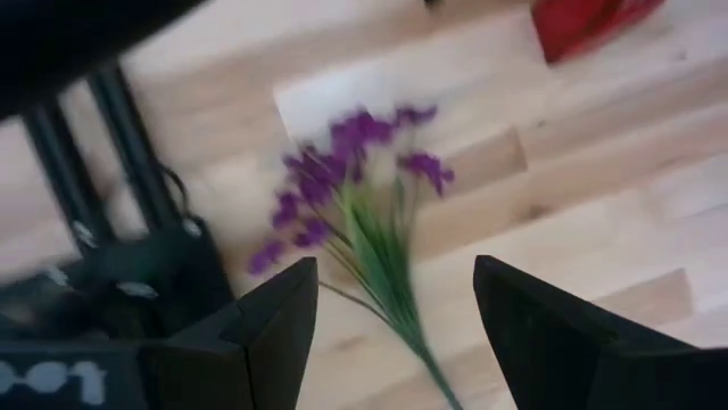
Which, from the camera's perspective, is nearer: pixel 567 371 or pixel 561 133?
pixel 567 371

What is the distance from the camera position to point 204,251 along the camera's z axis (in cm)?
28.5

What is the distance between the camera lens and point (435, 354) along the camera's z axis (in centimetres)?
33.0

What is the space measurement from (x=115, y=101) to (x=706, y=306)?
21.35 inches

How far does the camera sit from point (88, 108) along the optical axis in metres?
0.280

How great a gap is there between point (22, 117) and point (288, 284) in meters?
0.310

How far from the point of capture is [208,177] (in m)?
0.300

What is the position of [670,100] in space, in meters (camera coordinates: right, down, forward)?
(0.267, -0.095, 0.320)

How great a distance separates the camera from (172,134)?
29.5 cm

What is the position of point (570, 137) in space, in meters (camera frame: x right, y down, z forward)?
(0.177, -0.062, 0.317)

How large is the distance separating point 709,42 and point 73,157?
530mm

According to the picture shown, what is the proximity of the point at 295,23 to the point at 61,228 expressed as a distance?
24.0 cm

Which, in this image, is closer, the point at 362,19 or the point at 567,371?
the point at 567,371

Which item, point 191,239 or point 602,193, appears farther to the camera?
point 602,193

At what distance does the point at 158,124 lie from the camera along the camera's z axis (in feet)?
0.962

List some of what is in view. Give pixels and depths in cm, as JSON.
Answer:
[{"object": "purple sprigs", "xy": [358, 204], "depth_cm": 30.7}]

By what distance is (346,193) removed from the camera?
306 mm

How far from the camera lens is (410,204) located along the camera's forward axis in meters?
0.314
